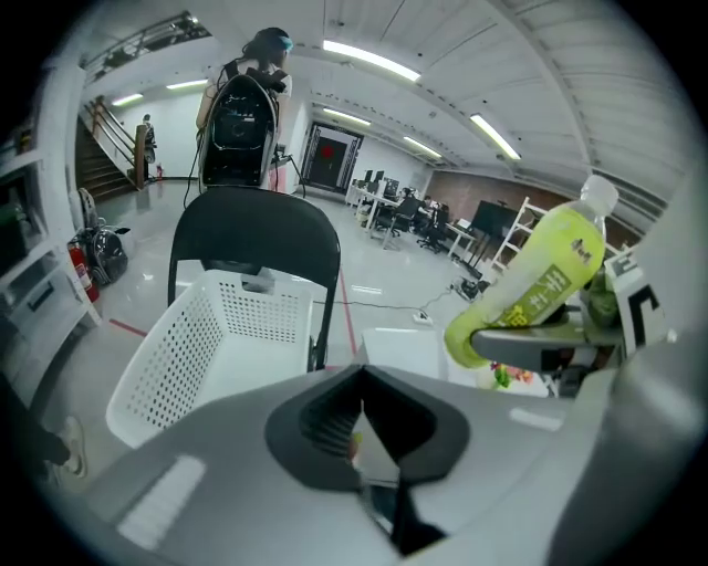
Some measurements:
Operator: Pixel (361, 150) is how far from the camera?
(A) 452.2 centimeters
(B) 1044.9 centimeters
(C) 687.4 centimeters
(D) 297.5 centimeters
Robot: (A) 452.2 centimeters
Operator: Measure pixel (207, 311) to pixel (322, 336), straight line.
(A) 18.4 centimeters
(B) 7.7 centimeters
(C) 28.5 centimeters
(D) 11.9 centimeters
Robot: (C) 28.5 centimeters
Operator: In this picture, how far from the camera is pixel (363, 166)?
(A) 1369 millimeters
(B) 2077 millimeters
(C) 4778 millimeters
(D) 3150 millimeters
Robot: (C) 4778 millimeters
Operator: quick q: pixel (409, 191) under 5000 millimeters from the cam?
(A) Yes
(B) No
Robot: (A) Yes
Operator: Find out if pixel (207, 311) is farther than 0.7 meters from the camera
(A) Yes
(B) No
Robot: (B) No
